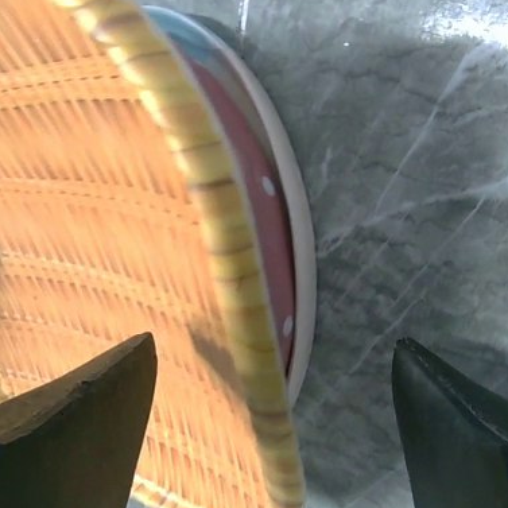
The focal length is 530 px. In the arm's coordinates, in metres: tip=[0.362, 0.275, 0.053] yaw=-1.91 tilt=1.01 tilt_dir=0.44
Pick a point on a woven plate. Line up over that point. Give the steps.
Woven plate: at (26, 113)
Going straight down, the gripper lands at: (362, 321)
Error right in the picture ≈ -0.056 m
Error up in the picture ≈ 0.064 m
Picture right, in the arm's axes = (cos(yaw), sin(yaw)) = (cos(-1.91), sin(-1.91)) = (-0.333, -0.943)
Picture up, in the arm's axes = (-sin(yaw), cos(yaw)) = (0.943, -0.333)
Move = error right · picture right + error up · picture up = -0.056 · (-0.333, -0.943) + 0.064 · (0.943, -0.333) = (0.079, 0.031) m
Goal = tip + move = (0.362, 0.275) + (0.079, 0.031) = (0.441, 0.306) m
Length of the move = √(0.079² + 0.031²) = 0.085 m
Lined up to begin with (within 0.02 m)? 0.085 ≥ 0.02, so no
